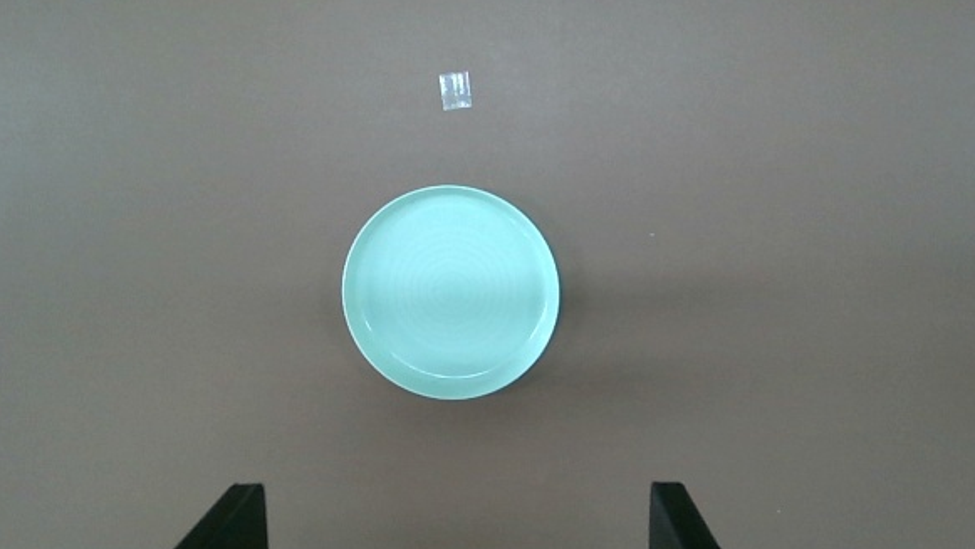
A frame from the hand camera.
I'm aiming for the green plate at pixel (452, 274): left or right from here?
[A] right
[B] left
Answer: B
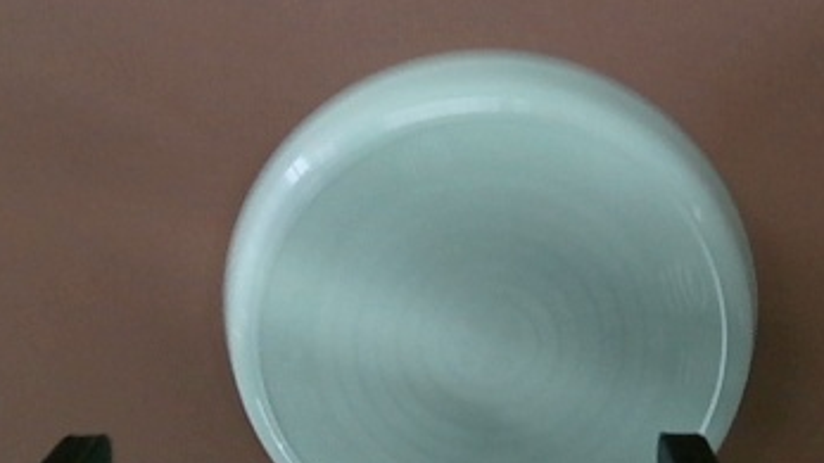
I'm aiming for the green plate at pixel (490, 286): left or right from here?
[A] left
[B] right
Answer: B
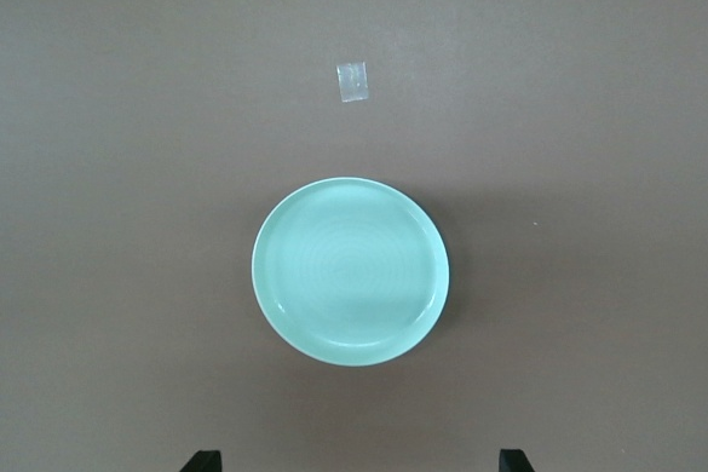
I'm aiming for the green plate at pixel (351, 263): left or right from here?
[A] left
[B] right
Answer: A
